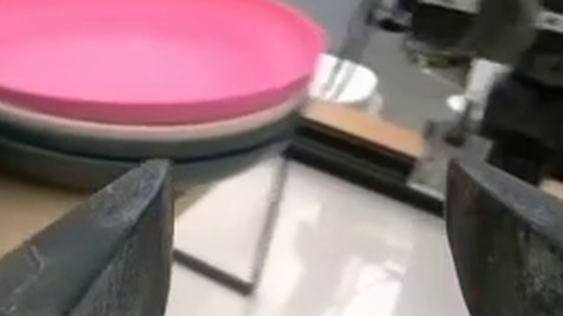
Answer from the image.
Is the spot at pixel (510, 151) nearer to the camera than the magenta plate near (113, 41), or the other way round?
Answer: the magenta plate near (113, 41)
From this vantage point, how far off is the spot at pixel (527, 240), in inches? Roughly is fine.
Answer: ~3 in
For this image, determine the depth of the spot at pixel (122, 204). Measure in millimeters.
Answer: ~88 mm
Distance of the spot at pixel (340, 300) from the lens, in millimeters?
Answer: ~513 mm
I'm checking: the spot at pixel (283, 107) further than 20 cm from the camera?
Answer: yep
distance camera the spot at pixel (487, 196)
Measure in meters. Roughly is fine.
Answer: ~0.09 m
